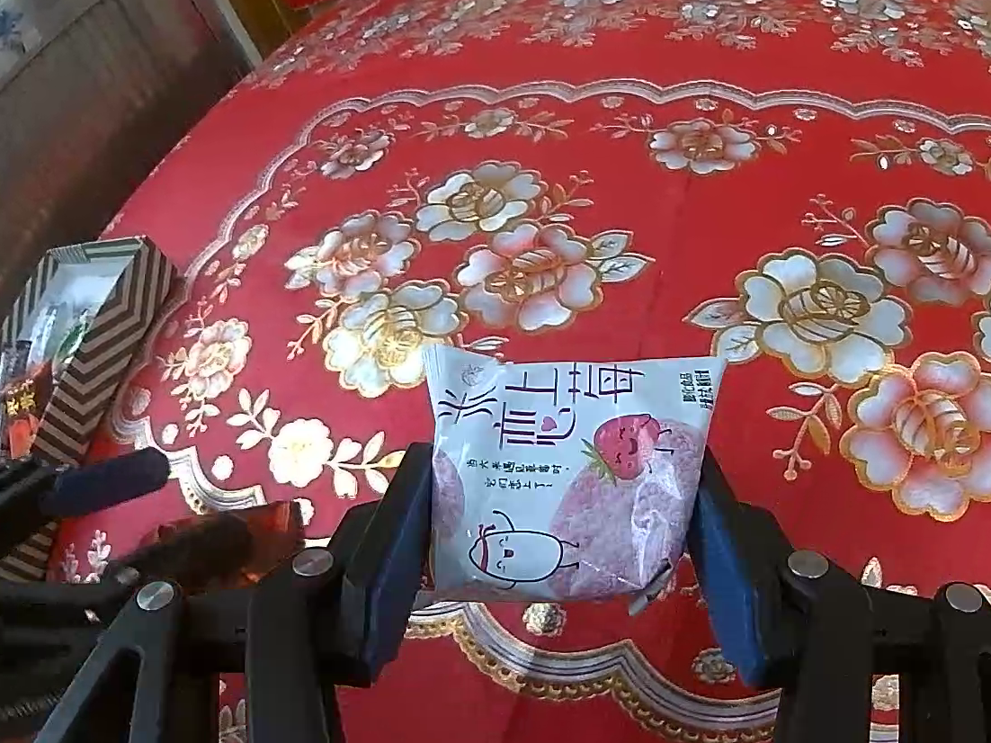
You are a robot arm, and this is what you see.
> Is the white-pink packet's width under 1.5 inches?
Nope.
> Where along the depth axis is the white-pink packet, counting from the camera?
The camera is 4.2 inches from the white-pink packet.
